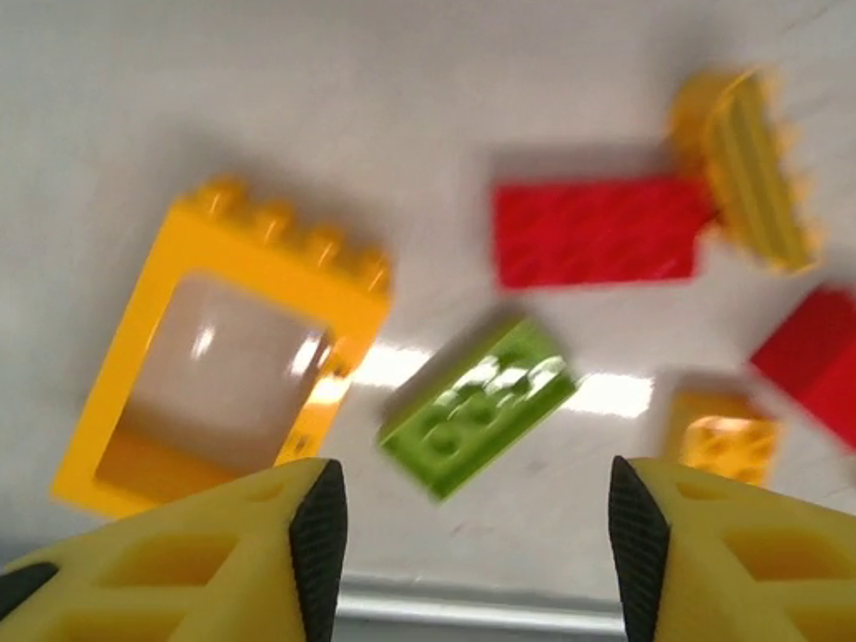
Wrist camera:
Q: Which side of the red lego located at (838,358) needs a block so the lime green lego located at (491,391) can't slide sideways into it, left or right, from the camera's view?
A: Left
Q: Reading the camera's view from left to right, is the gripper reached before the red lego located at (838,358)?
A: Yes
